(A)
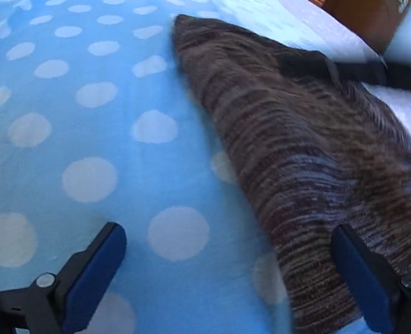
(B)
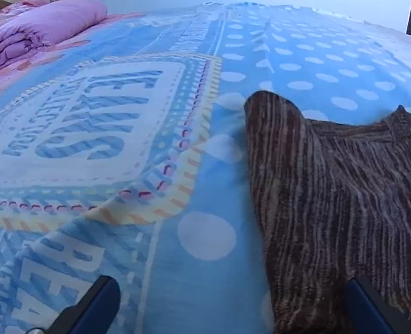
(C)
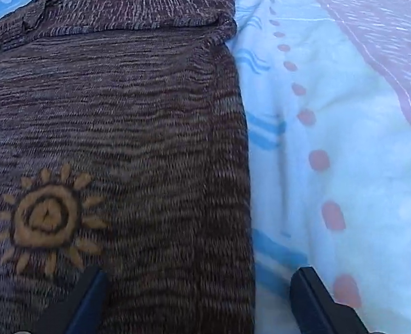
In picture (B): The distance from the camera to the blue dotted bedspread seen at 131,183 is 17 cm.
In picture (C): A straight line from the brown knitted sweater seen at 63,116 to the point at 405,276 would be 19 cm long.
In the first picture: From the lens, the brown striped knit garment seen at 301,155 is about 14 cm away.
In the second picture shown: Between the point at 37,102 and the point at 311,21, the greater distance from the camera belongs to the point at 311,21.
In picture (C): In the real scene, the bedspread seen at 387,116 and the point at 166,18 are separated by 20 cm, point to point.
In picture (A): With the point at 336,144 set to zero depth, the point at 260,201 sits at -3 cm.
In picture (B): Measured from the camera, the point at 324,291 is 10 cm away.
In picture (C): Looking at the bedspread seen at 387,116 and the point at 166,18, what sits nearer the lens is the bedspread seen at 387,116.
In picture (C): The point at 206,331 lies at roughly 10 cm from the camera.
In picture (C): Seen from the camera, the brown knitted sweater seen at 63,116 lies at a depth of 19 cm.
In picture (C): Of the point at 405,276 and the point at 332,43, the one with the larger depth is the point at 332,43.
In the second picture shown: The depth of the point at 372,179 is 15 cm.
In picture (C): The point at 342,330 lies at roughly 8 cm from the camera.
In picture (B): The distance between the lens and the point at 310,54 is 40 cm.
